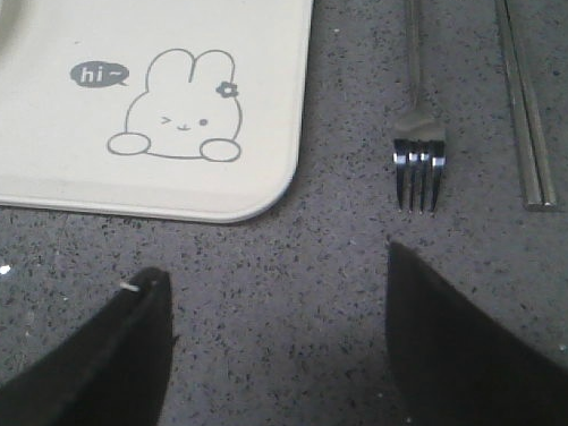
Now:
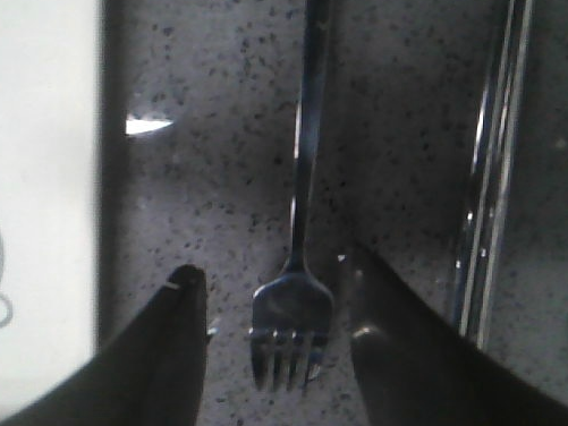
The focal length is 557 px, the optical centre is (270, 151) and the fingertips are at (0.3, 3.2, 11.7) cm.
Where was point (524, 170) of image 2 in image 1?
[539, 83]
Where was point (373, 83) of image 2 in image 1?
[444, 48]
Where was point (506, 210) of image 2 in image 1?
[535, 96]
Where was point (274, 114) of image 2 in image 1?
[393, 61]
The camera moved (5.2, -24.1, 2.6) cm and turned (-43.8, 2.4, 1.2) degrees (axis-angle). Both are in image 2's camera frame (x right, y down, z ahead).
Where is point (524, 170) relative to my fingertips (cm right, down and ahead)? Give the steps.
Same point in image 1: (539, 83)
Lens distortion: small
With the camera's turn undone = (539, 83) rotated by (43.8, -2.4, -1.2) degrees = (643, -530)
Shift in y = -530 − 170 = -700 px
Pixels from centre = -530 − 151 = -681 px
Depth = (focal length × move down − pixels from centre × move ahead) ÷ shift = (557 × (-24.1) − (-681) × 2.6) ÷ (-700) = (-13423.7 − (-1770.6)) ÷ (-700) = -11653.1 ÷ (-700) = 16.6 cm
Right of the camera = (x − centre x) × depth ÷ focal length = (524 − 270) × 16.6 ÷ 557 = 7.6 cm
Down from the camera = (y − centre y) × depth ÷ focal length = (170 − 151) × 16.6 ÷ 557 = 0.6 cm
From the fingertips = (right, down, depth) − fingertips = (7.6, 0.6, 16.6) − (0.3, 3.2, 11.7) = (7.3, -2.6, 4.9) cm
Would the fingertips close on that exact spot? no
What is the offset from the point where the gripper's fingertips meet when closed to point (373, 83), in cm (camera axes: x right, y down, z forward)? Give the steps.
Same point in image 1: (444, 48)
Lens distortion: small
With the camera's turn undone = (444, 48) rotated by (43.8, -2.4, -1.2) degrees = (516, -622)
Shift in y = -622 − 83 = -705 px
Pixels from centre = -622 − 151 = -773 px
Depth = (focal length × move down − pixels from centre × move ahead) ÷ shift = (557 × (-24.1) − (-773) × 2.6) ÷ (-705) = (-13423.7 − (-2009.8)) ÷ (-705) = -11413.9 ÷ (-705) = 16.2 cm
Right of the camera = (x − centre x) × depth ÷ focal length = (373 − 270) × 16.2 ÷ 557 = 3.0 cm
Down from the camera = (y − centre y) × depth ÷ focal length = (83 − 151) × 16.2 ÷ 557 = -2.0 cm
From the fingertips = (right, down, depth) − fingertips = (3.0, -2.0, 16.2) − (0.3, 3.2, 11.7) = (2.7, -5.2, 4.5) cm
Would the fingertips close on that exact spot? no
